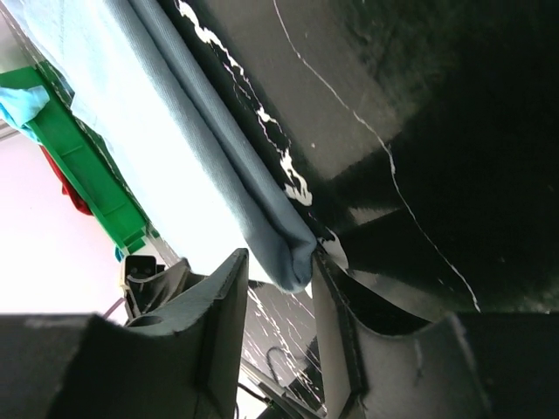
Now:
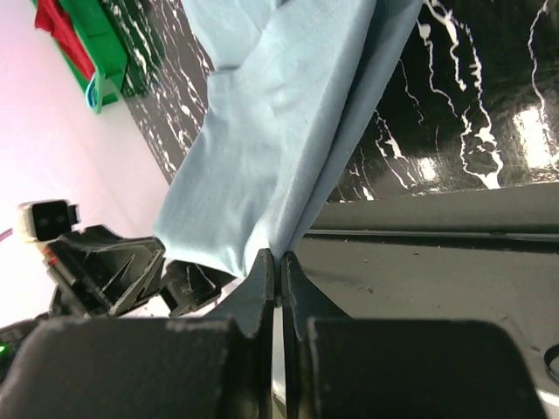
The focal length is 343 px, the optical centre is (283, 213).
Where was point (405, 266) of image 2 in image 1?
out of view
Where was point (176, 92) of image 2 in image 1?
hidden
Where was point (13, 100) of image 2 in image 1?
[50, 264]
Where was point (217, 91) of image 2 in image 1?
hidden
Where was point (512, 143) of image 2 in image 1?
out of view
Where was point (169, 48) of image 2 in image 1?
hidden
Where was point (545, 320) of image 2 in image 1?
out of view
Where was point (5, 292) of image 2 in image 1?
out of view
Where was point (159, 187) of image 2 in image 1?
hidden
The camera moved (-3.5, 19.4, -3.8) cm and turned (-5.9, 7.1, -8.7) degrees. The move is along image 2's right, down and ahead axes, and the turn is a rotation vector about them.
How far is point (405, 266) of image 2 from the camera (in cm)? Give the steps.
Match in image 1: out of view, so can't triangulate
Depth ≈ 30.0 cm
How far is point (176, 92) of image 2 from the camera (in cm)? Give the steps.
Match in image 1: hidden, so can't triangulate
Depth ≈ 51.6 cm
